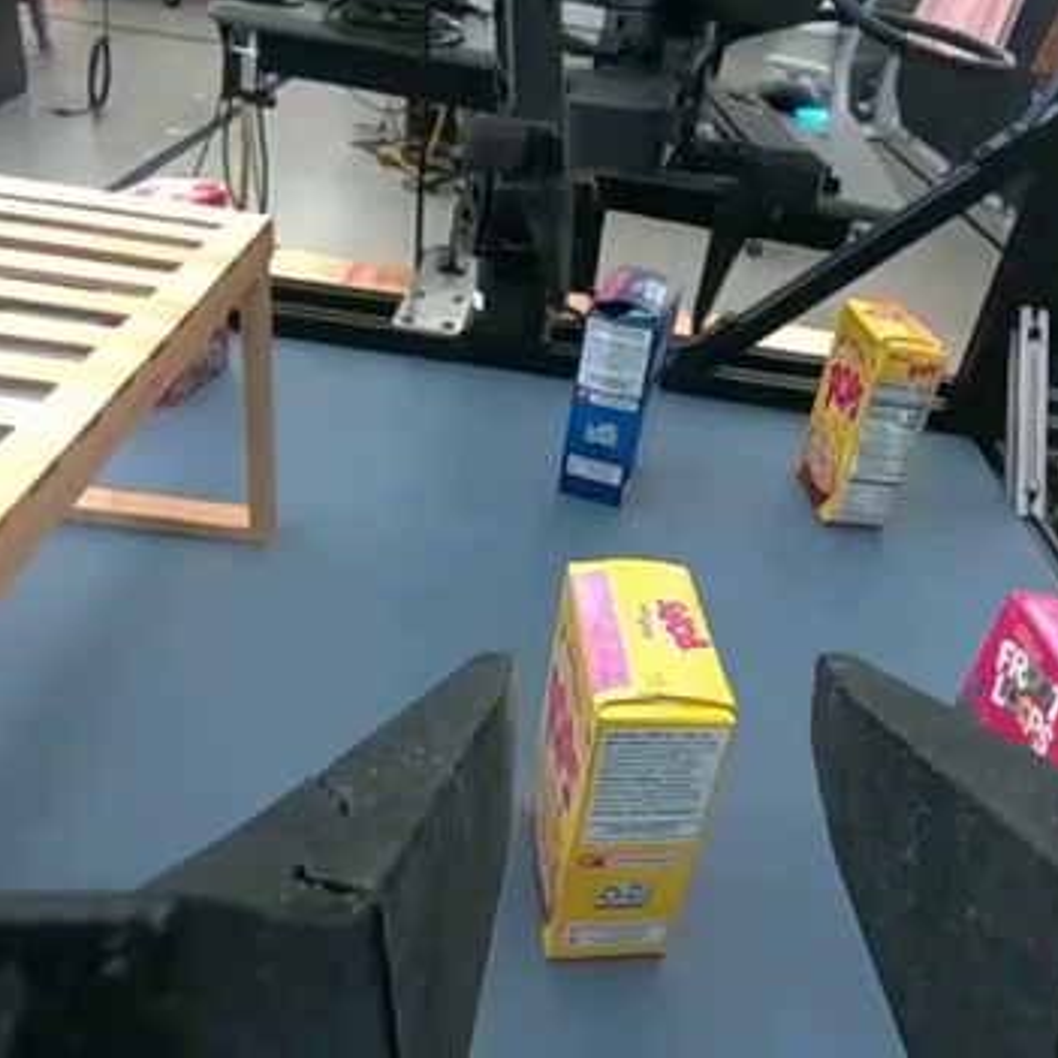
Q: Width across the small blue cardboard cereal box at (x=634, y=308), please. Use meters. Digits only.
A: 0.044
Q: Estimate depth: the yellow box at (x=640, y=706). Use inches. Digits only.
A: 10.9
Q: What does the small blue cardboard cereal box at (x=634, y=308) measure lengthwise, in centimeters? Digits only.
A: 13.7
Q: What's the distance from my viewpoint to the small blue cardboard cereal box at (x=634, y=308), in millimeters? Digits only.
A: 531
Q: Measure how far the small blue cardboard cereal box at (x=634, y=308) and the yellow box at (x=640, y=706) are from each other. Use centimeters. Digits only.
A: 30.6
